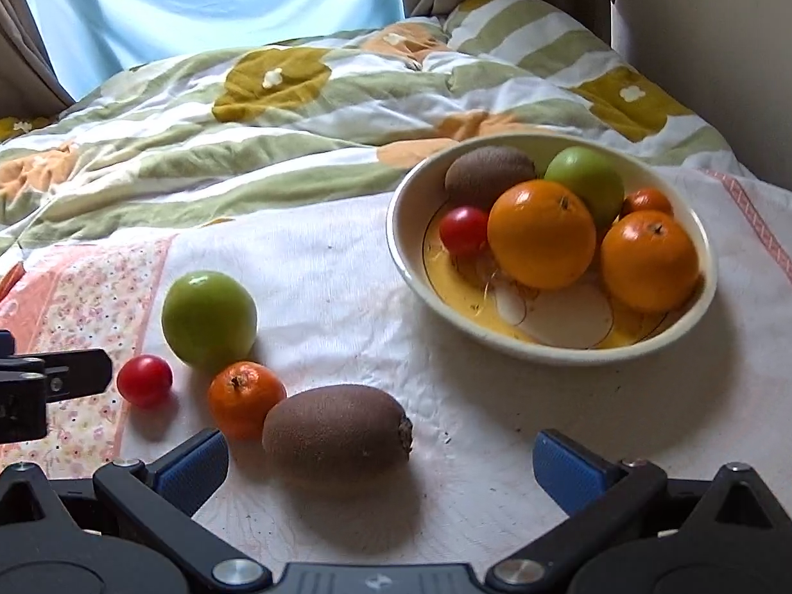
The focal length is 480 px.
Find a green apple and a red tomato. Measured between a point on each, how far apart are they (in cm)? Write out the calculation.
Green apple: pixel (207, 312), depth ≈ 23.6 cm
Red tomato: pixel (146, 378), depth ≈ 24.0 cm
Difference across the image ≈ 5.4 cm
Depth difference = 24.0 - 23.6 = 0.4 cm
Total distance = √(difference across the image² + depth difference²) = √(5.4² + 0.4²) = 5.4 cm
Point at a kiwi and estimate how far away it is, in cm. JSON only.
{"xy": [478, 176], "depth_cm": 28.3}
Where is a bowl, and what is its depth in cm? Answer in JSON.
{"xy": [574, 326], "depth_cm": 24.3}
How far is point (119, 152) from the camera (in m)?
0.820
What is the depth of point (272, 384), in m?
0.224
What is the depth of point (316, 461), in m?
0.190
